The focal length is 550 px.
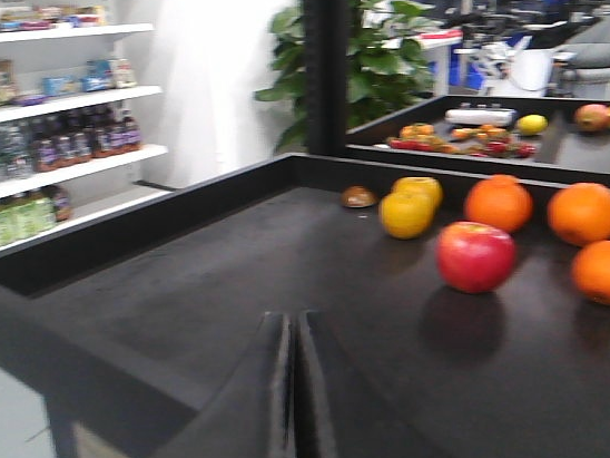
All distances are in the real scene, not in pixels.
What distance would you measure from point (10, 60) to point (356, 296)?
7.693 feet

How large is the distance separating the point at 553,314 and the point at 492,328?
0.089m

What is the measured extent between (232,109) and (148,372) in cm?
238.1

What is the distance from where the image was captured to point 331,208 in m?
1.133

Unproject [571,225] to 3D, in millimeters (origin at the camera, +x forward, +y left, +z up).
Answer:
(841, -396, 5)

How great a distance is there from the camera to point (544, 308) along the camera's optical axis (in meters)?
0.742

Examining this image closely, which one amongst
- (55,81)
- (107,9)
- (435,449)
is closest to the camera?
(435,449)

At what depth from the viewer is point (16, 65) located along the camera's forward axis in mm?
2504

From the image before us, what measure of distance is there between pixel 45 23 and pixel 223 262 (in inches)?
78.52

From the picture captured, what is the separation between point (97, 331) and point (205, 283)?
0.180 meters

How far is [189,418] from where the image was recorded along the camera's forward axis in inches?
18.97

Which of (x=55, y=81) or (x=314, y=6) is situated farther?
(x=55, y=81)

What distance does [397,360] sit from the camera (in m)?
0.633

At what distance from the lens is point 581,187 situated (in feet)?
2.817

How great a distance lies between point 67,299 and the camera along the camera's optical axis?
0.795 m

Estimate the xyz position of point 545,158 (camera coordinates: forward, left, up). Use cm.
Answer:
(131.5, -56.3, 16.5)

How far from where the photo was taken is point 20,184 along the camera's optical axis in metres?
2.309

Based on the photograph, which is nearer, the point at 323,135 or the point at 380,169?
the point at 380,169

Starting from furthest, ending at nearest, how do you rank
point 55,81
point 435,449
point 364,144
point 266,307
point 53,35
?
point 55,81 > point 53,35 > point 364,144 > point 266,307 > point 435,449

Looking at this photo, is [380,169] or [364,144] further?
[364,144]

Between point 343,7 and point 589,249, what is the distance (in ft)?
2.243

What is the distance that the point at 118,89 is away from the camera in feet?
8.872

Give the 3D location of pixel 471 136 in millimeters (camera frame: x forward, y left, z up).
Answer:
(1569, -467, 261)
